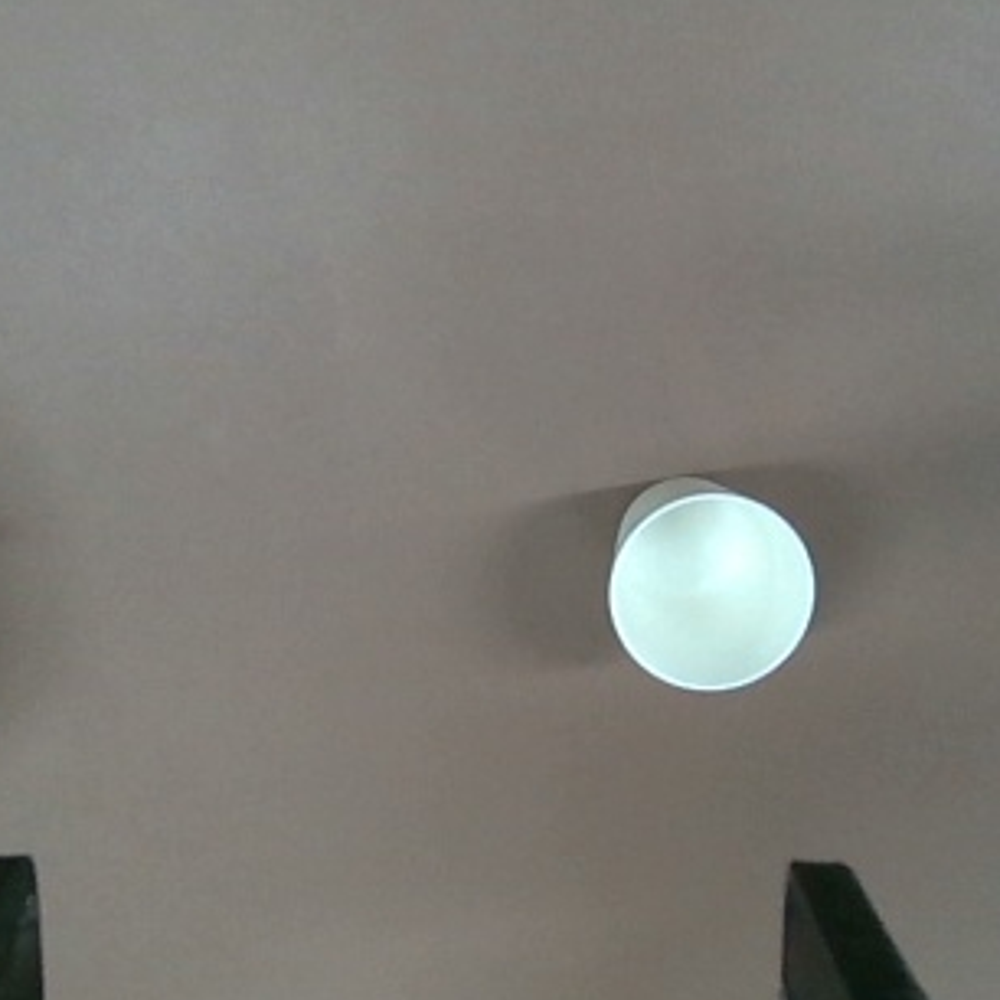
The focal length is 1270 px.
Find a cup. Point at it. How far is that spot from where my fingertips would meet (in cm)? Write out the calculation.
Where the fingertips would meet: pixel (411, 931), depth ≈ 16.4 cm
Cup: pixel (710, 566), depth ≈ 51.5 cm
Ahead = object depth - fingertip depth = 51.5 - 16.4 = 35.1 cm
Right of the fingertips ≈ 10.0 cm
Down from the fingertips ≈ -1.6 cm
Straight-line distance = √(ahead² + right² + down²) = √(35.1² + 10.0² + (-1.6)²) = 36.5 cm
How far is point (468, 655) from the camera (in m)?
0.571
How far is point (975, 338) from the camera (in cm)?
54.0
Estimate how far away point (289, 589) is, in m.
0.567
